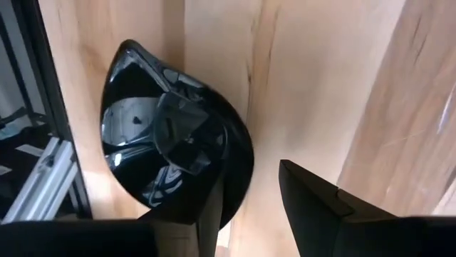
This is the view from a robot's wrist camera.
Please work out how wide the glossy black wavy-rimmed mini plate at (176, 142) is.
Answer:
~3.0 inches
